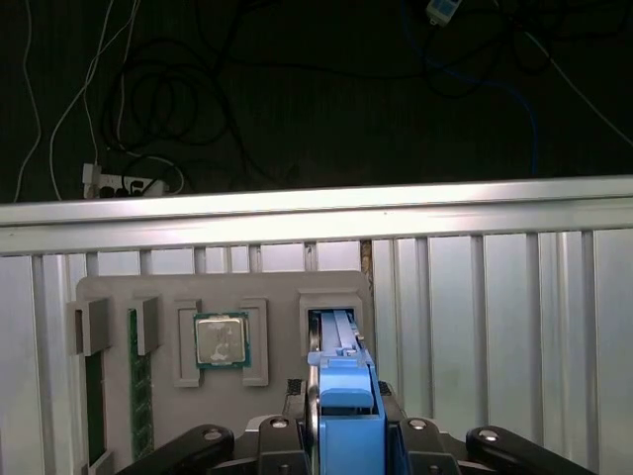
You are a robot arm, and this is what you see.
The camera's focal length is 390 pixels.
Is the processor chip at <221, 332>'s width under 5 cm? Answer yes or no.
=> yes
